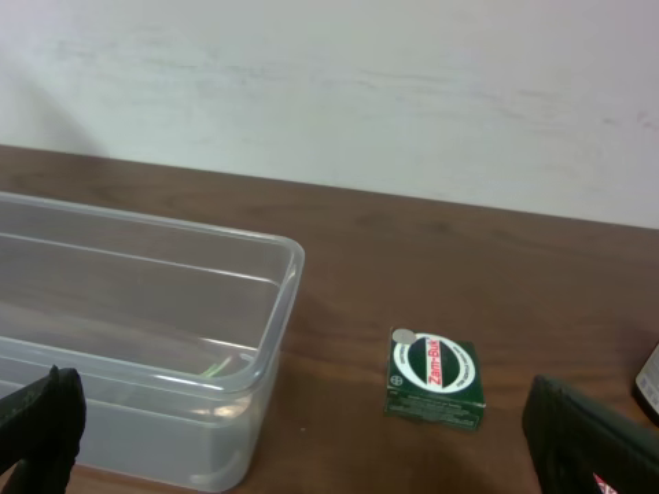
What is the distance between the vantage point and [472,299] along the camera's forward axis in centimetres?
42.9

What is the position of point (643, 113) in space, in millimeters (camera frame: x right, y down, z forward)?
(364, -156, 535)

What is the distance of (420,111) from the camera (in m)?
0.555

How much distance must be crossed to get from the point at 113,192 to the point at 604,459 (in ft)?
1.846

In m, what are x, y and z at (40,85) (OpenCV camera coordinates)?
(-0.393, -0.219, 0.577)

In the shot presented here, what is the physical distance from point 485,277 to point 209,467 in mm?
328

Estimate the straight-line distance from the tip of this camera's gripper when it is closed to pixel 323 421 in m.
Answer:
0.212

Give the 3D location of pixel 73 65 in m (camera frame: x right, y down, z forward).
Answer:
(-0.336, -0.239, 0.560)

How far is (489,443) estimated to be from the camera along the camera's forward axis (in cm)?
29.3

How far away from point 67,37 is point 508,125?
0.563 meters

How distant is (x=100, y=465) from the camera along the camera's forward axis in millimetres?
246

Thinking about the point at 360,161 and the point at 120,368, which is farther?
the point at 360,161

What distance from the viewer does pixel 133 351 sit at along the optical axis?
321 millimetres

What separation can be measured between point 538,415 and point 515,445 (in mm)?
235

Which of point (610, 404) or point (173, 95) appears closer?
point (610, 404)

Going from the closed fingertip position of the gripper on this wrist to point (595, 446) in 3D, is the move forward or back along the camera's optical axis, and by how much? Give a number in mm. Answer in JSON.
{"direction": "back", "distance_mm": 18}

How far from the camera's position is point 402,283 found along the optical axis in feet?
1.445

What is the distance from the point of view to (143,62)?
0.550 meters

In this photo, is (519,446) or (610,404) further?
(610,404)

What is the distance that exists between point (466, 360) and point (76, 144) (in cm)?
59.3

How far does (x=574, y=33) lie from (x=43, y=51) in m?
0.643

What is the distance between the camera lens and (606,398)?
34.0 cm

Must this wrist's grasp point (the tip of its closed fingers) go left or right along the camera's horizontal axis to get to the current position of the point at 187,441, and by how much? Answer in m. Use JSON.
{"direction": "left", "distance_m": 0.070}

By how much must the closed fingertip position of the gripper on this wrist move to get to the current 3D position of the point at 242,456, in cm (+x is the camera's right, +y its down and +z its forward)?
(-4.3, 8.2, 15.1)

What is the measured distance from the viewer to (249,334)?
34.3 cm

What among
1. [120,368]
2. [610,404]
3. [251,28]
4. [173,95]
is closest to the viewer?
[120,368]

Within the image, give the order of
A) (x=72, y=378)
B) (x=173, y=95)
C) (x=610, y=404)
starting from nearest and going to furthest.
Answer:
(x=72, y=378) < (x=610, y=404) < (x=173, y=95)
